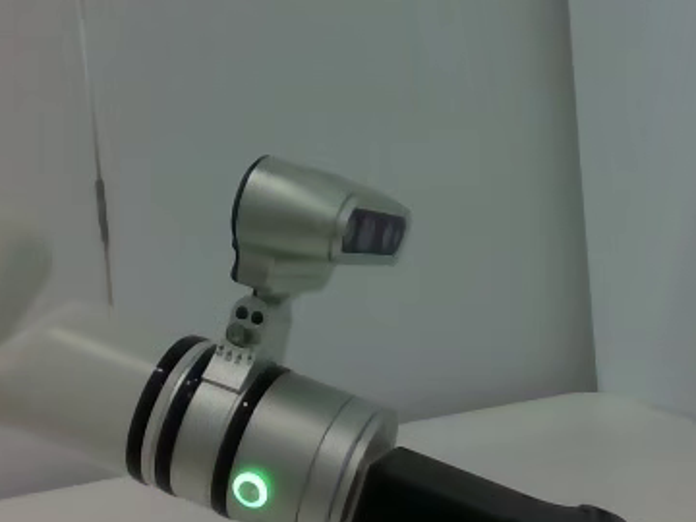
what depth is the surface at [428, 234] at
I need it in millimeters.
Approximately 873 mm.
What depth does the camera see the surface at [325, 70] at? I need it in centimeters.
Close to 81.4 cm.
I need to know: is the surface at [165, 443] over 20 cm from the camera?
yes
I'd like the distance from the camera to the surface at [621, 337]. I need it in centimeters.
I'd say 87.7 cm.
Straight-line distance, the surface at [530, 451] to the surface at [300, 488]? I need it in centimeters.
About 39.8 cm.
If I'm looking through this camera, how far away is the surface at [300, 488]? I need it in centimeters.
Somewhere near 40.9 cm.
